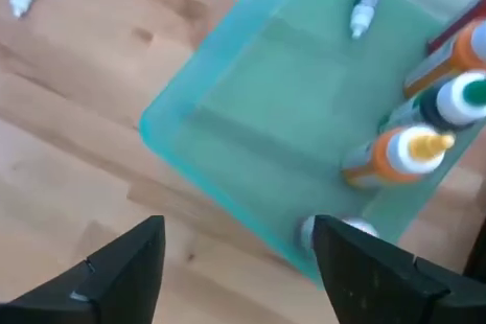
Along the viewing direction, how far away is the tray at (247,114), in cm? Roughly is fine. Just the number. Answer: 30
